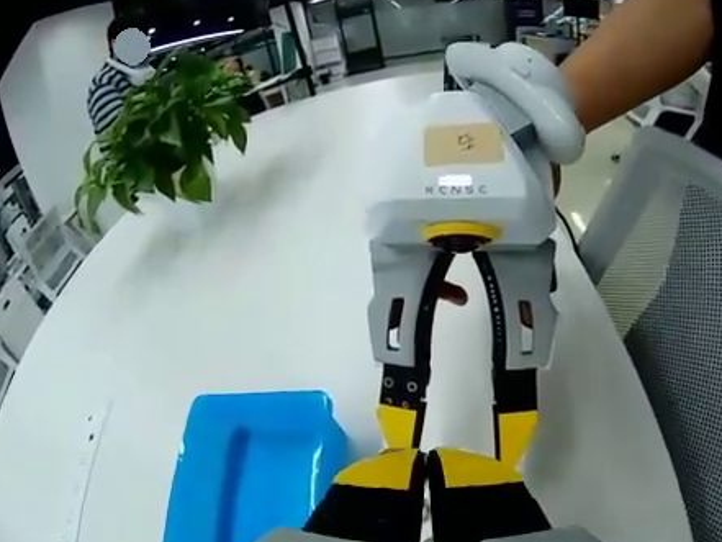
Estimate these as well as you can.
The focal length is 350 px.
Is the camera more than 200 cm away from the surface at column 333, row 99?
No
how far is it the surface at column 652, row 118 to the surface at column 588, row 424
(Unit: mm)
2075 mm or so.
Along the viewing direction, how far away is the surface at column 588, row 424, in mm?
I'd say 189 mm.
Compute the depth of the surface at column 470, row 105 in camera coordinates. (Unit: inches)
Estimated at 4.0 in.
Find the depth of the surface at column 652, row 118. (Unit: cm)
Looks like 129.2 cm.
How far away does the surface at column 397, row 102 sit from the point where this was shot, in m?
About 1.042 m.
